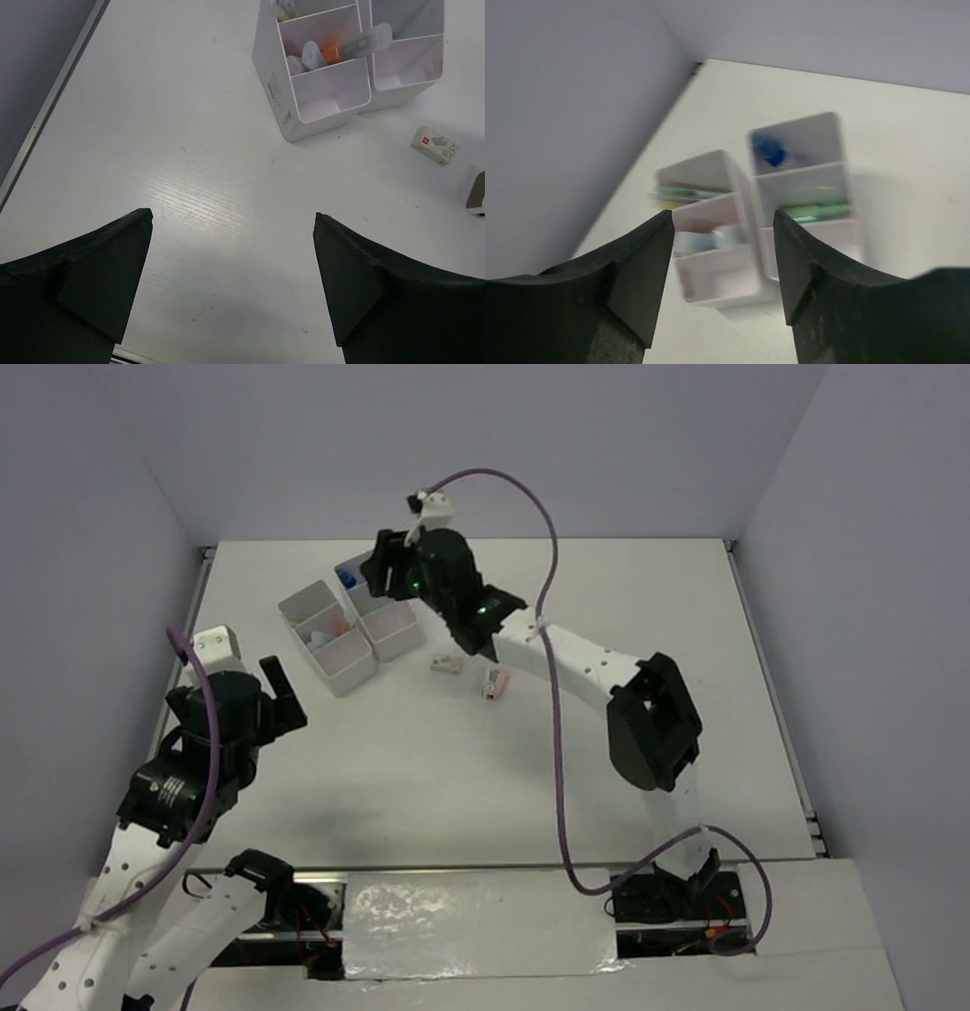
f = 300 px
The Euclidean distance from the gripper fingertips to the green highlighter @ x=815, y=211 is 230 millimetres.
